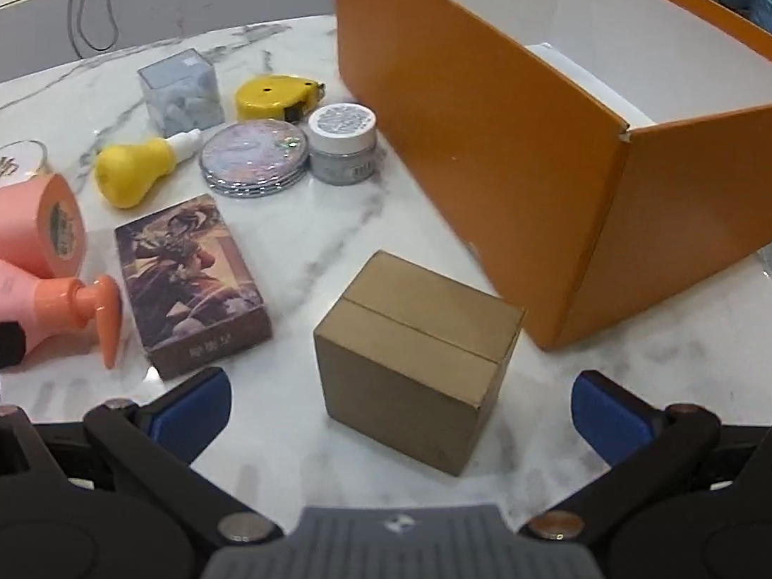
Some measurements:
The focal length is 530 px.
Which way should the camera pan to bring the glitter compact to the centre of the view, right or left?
left
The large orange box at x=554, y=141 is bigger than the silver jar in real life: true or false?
true
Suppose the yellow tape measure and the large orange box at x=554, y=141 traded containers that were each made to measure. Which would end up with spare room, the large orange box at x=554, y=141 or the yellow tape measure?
the yellow tape measure
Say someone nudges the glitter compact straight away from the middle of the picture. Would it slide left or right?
left
